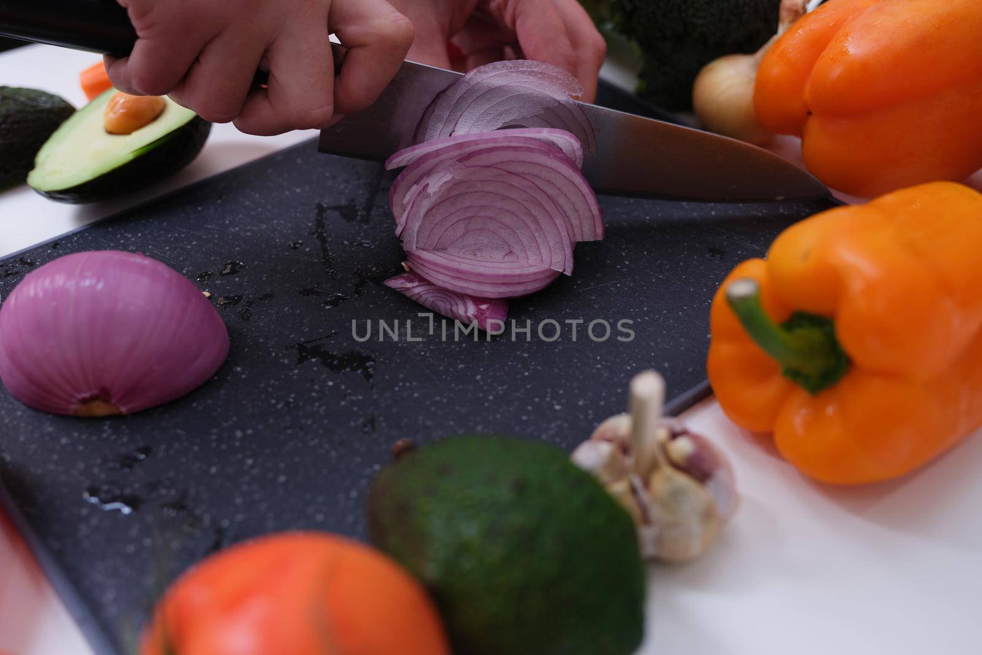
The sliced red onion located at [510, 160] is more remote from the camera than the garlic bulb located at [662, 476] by 3.3 in.
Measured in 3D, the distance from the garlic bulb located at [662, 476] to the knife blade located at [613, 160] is 6.5 in.
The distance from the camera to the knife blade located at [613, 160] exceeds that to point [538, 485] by 5.8 in.
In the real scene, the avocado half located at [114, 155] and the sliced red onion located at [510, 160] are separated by 6.5 in, point to point.
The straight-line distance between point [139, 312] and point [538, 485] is 5.8 in.
